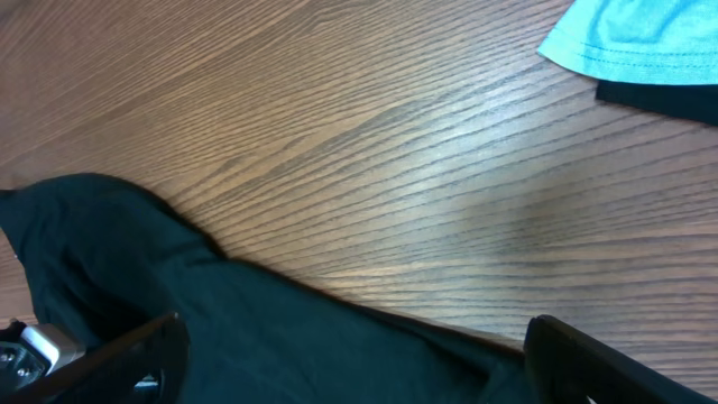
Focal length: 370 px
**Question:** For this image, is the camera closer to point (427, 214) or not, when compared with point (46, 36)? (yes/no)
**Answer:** Yes.

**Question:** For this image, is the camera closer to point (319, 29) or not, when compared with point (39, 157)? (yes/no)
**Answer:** Yes.

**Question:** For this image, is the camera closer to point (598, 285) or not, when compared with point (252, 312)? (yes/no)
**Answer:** Yes.

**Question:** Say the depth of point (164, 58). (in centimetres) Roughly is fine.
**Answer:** 36 cm.

